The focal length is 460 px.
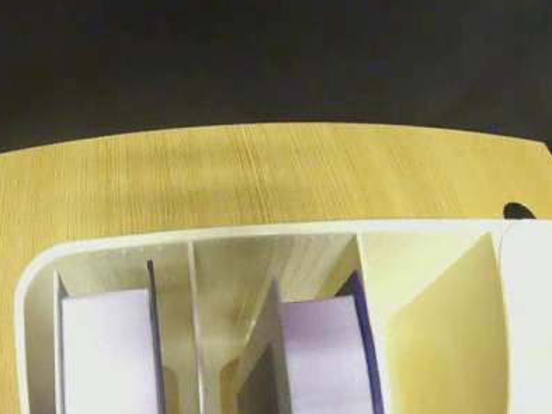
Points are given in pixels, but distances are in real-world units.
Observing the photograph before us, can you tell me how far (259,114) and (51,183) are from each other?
0.24m

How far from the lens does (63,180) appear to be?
44.7 centimetres

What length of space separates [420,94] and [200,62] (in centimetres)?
25.9

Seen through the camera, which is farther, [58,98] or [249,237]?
[58,98]

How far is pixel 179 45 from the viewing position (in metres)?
0.36

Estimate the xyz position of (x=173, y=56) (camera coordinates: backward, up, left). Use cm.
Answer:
(-37.6, 15.3, 7.6)

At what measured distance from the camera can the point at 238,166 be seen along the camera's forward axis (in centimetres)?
47.9

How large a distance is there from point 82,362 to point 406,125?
1.710ft

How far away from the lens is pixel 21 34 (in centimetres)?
29.6

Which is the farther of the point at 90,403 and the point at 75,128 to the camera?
the point at 75,128

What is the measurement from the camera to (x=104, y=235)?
0.41 m

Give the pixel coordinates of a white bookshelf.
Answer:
(534, 399)

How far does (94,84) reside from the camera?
15.05 inches

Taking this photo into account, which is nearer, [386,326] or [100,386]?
[100,386]

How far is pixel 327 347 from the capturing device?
16.2 centimetres

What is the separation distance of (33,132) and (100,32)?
0.554 ft

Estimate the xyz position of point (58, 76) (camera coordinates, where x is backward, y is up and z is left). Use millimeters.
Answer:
(-356, 142, 175)

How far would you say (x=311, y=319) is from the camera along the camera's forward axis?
0.17 m
